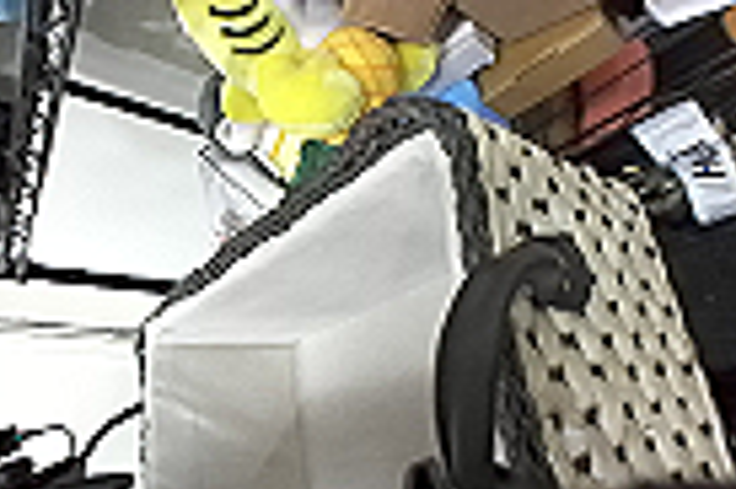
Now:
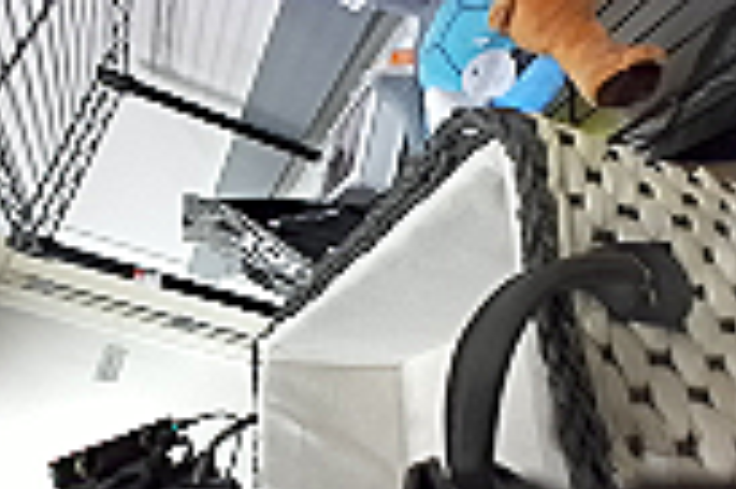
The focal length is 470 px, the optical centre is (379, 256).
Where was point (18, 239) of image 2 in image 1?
out of view
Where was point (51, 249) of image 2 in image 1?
out of view
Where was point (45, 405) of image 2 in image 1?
out of view
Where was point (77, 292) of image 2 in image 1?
out of view
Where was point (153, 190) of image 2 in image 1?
out of view
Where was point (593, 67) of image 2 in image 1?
out of view
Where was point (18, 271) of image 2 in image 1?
out of view
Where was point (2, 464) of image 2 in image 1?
out of view
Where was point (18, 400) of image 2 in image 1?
out of view
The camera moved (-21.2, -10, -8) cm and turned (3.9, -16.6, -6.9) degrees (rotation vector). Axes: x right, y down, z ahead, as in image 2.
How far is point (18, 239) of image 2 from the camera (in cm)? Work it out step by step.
Same point in image 1: out of view, so can't triangulate
Depth ~ 62.0 cm
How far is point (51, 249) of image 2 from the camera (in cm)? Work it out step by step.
Same point in image 1: out of view, so can't triangulate
Depth ~ 64.2 cm
